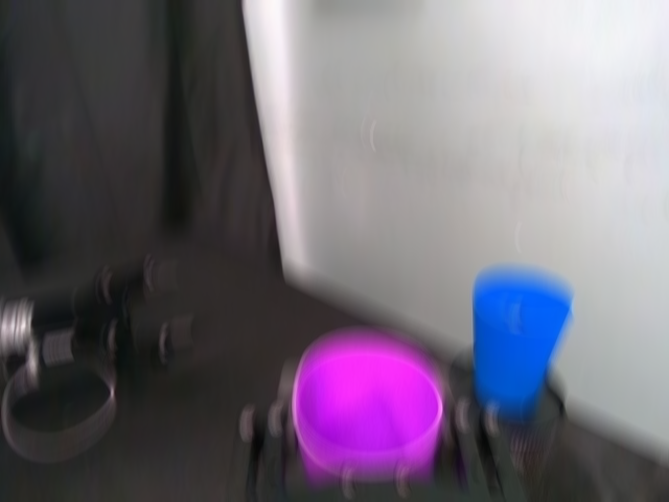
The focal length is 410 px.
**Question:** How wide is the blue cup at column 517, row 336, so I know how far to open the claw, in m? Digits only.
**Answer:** 0.053

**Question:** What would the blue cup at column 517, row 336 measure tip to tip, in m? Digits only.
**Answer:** 0.097

